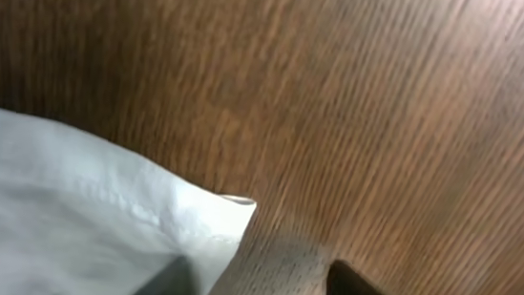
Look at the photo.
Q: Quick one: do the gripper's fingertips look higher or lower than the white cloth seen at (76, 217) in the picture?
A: In the picture, the gripper's fingertips appear lower than the white cloth seen at (76, 217).
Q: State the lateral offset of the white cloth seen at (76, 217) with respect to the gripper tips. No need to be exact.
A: Just about 6 cm to the left.
